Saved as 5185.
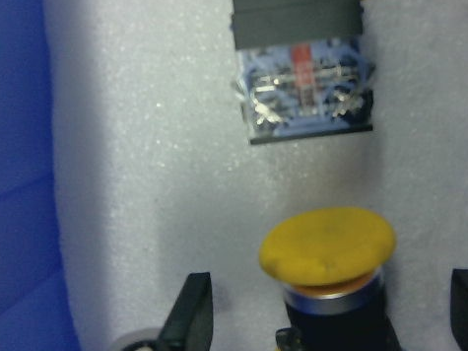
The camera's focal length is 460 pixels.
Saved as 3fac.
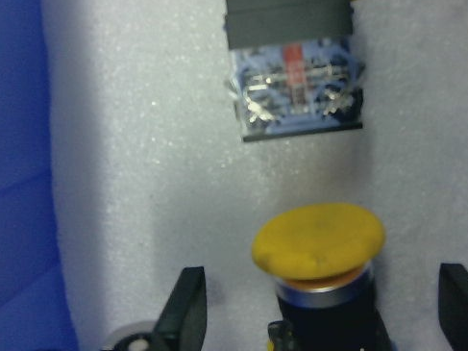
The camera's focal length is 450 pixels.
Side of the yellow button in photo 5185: right.
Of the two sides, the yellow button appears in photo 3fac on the right.
